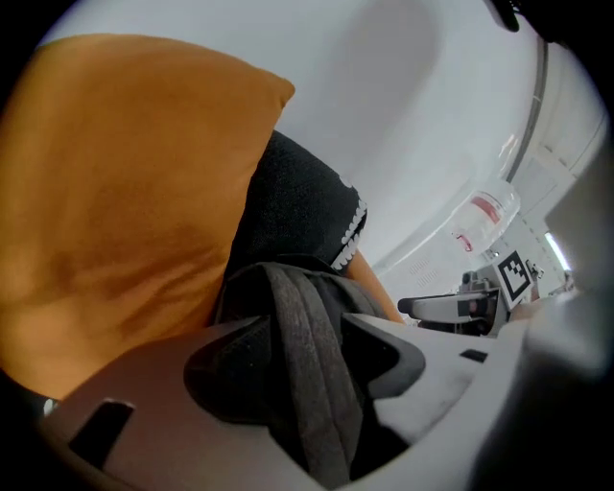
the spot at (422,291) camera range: 0.68 meters
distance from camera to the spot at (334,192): 0.25 meters
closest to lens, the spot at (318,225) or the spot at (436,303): The spot at (436,303)
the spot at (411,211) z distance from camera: 0.59 meters
